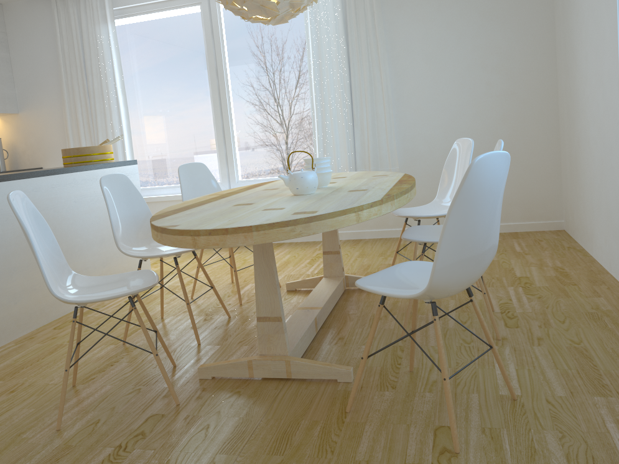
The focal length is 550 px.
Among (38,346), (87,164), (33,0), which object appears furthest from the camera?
(33,0)

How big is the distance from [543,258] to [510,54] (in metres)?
1.83

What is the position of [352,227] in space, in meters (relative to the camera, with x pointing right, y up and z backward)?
(0.41, 0.04, -5.21)

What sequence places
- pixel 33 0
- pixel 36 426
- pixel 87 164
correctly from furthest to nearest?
pixel 33 0, pixel 87 164, pixel 36 426

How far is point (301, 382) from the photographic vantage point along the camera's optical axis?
90.8 inches

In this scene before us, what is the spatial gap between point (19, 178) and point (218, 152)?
2401 millimetres

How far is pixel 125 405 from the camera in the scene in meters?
2.26

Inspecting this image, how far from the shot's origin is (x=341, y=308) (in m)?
3.22

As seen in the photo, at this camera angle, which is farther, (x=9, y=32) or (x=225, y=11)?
(x=9, y=32)

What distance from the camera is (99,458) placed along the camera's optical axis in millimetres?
1889

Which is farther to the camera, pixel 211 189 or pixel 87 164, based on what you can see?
pixel 87 164

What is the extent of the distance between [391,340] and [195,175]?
1876 millimetres

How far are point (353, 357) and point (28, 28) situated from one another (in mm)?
5224

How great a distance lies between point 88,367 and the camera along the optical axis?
269 centimetres

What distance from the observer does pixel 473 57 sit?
4658mm

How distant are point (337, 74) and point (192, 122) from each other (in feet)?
5.25

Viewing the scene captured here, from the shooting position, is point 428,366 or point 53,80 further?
point 53,80

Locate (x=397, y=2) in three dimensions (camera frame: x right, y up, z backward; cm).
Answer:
(78, 201, -472)

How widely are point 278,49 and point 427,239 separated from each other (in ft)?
10.4

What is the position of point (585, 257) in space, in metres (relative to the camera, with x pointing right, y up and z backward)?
(1.90, -0.17, -3.80)

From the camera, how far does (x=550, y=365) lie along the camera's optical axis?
2.24 meters

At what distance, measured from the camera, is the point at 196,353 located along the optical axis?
2.74 metres

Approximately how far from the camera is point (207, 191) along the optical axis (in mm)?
3850
